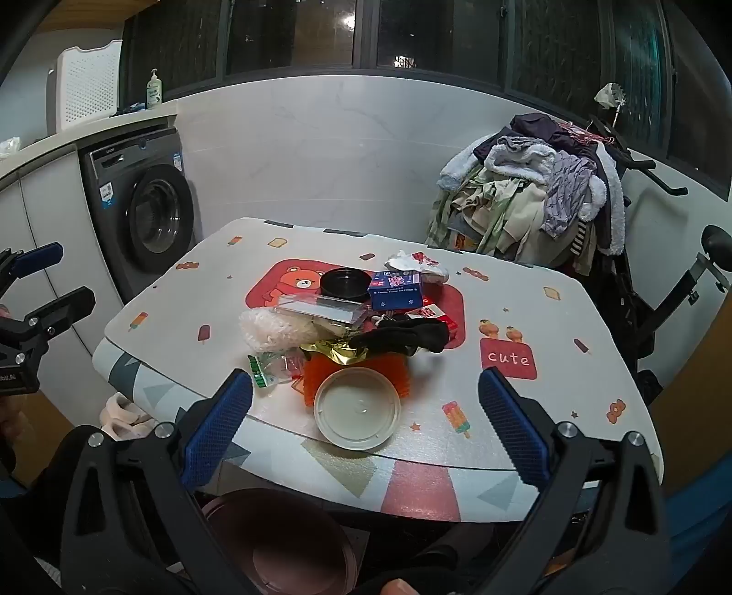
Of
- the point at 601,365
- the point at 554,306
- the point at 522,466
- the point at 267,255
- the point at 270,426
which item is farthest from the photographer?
the point at 267,255

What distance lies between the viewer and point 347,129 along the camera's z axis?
1.085 metres

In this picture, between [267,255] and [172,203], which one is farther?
[172,203]

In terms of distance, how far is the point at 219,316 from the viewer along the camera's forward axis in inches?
16.89

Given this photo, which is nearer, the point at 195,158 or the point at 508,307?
the point at 508,307

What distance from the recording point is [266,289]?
499 mm

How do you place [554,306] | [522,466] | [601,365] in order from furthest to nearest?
[554,306] > [601,365] > [522,466]

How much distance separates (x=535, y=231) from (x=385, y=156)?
739mm

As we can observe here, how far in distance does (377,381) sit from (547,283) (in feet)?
1.669

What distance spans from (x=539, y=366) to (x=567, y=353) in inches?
3.06

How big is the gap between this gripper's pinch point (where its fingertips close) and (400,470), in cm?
19.9

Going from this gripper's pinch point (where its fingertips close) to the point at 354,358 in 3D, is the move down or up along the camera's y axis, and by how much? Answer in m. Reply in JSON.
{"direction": "down", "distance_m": 0.032}

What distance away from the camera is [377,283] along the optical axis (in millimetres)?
438

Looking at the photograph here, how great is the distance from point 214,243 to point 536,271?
80.7 cm

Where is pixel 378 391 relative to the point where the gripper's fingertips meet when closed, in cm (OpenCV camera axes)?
(1.2, 7.1, 16.5)

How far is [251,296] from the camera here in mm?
477

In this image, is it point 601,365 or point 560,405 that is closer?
point 560,405

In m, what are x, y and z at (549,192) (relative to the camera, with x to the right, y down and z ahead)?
(0.579, -0.320, 0.713)

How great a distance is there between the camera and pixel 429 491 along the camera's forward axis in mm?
235

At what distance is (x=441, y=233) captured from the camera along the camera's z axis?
1.207 m

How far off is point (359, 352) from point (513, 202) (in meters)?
0.766

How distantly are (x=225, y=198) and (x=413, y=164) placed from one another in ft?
3.065

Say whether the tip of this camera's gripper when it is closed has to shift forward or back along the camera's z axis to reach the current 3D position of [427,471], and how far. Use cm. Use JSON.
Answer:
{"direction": "forward", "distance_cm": 12.4}

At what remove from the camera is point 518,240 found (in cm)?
77.3

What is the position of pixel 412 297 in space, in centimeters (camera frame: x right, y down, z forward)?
(6.9, 0.7, 41.8)

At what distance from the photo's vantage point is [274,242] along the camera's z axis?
2.132 ft

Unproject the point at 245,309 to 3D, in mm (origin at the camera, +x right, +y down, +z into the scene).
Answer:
(-205, 27, 449)
